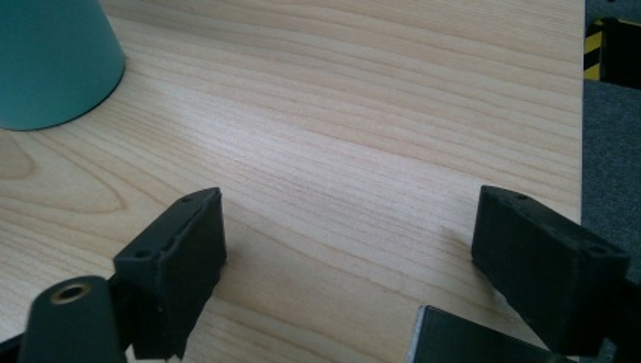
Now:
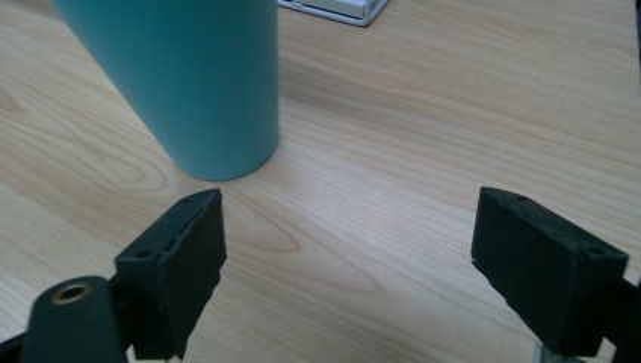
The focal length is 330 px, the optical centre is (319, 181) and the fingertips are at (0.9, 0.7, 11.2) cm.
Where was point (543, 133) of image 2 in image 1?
[462, 46]
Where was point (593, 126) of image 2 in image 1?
[523, 34]
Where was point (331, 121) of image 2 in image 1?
[197, 48]
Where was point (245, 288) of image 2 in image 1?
[41, 264]
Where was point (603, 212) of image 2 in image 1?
[525, 134]
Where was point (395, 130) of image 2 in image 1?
[276, 53]
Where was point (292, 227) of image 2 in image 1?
[121, 181]
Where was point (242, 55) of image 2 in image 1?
out of view
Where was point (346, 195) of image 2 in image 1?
[199, 136]
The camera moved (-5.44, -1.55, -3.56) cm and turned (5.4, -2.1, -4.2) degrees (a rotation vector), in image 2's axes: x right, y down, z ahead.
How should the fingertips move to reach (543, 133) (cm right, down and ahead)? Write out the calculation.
Match in image 1: (462, 46)
Lens distortion: small
Without the rotation = (462, 46) rotated by (-5.4, 2.1, 4.2) degrees = (480, 90)
Shift in x = 480 − 543 = -63 px
Pixels from centre = 480 − 319 = 161 px
Depth = (focal length × move right − pixels from centre × move ahead) ÷ shift = (330 × (-5.44) − 161 × (-3.56)) ÷ (-63) = (-1795.2 − (-573.16)) ÷ (-63) = -1222.04 ÷ (-63) = 19.4 cm
Right of the camera ≈ 13.3 cm
Down from the camera ≈ -2.8 cm
From the fingertips = (right, down, depth) − fingertips = (13.3, -2.8, 19.4) − (0.9, 0.7, 11.2) = (12.4, -3.5, 8.2) cm
Between the fingers? no
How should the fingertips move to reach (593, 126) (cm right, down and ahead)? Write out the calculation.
Match in image 1: (523, 34)
Lens distortion: small
Without the rotation = (523, 34) rotated by (-5.4, 2.1, 4.2) degrees = (542, 82)
Shift in x = 542 − 593 = -51 px
Pixels from centre = 542 − 319 = 223 px
Depth = (focal length × move right − pixels from centre × move ahead) ÷ shift = (330 × (-5.44) − 223 × (-3.56)) ÷ (-51) = (-1795.2 − (-793.88)) ÷ (-51) = -1001.32 ÷ (-51) = 19.6 cm
Right of the camera ≈ 16.4 cm
Down from the camera ≈ -3.3 cm
From the fingertips = (right, down, depth) − fingertips = (16.4, -3.3, 19.6) − (0.9, 0.7, 11.2) = (15.5, -4.0, 8.4) cm
Between the fingers? no
